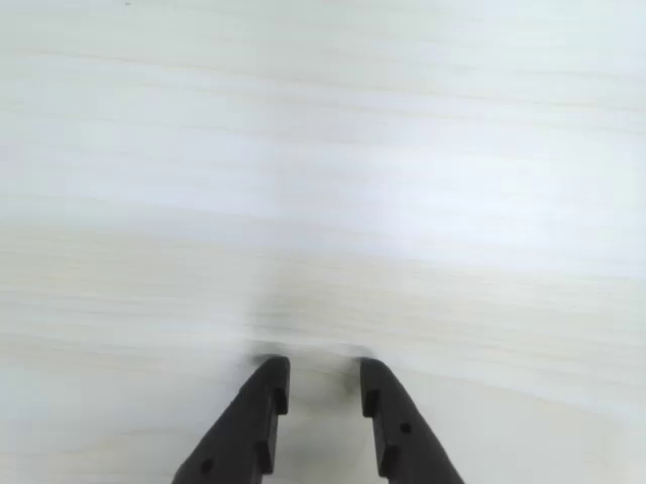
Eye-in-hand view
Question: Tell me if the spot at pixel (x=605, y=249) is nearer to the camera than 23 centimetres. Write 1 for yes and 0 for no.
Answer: 1

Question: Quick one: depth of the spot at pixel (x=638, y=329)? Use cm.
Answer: 12.2

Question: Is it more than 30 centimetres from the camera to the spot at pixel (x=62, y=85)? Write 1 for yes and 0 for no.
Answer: 0

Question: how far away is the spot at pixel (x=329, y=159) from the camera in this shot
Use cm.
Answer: 12.4

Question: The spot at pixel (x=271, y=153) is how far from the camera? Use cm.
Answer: 12.5

